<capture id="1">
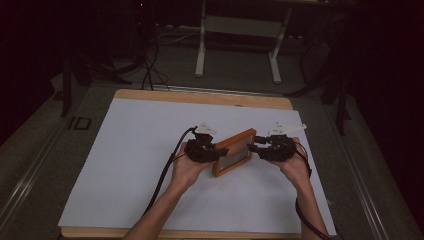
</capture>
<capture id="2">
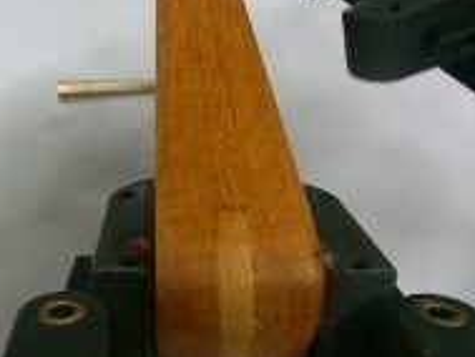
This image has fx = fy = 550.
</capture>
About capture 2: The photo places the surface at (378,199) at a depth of 0.312 metres.
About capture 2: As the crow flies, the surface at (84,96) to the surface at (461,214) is 0.222 metres.
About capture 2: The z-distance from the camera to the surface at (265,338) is 0.071 metres.
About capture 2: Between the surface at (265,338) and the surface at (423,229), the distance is 0.258 metres.
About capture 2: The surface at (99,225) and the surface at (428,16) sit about 0.153 metres from each other.
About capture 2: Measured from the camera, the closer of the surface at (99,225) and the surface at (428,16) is the surface at (428,16).
